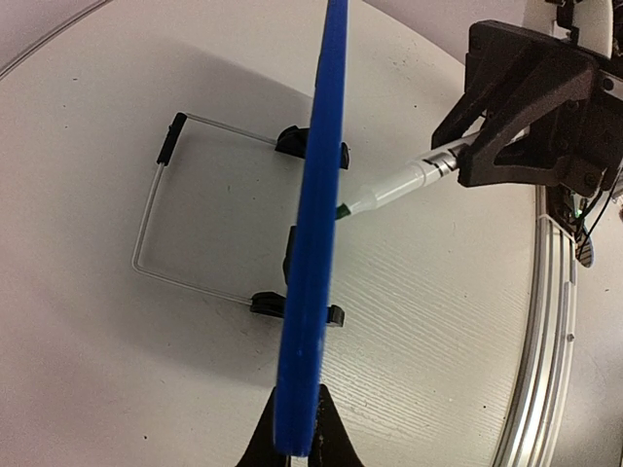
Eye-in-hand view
(1) What is the depth value of the point at (76,231), in centimetres? Just the number.
Solution: 23.2
(2) The point at (221,377) is less than 30 cm from camera, true?
Solution: yes
(3) distance camera the point at (180,225)
Use centimetres. Just the number.
Solution: 26.2
(4) Checking: how far is the point at (237,76) from my camera right now, in centimetres? Just the number.
Solution: 34.4
(5) Is the point at (201,14) farther from the camera than the point at (143,323), or is it the other way around?
Solution: point at (201,14)
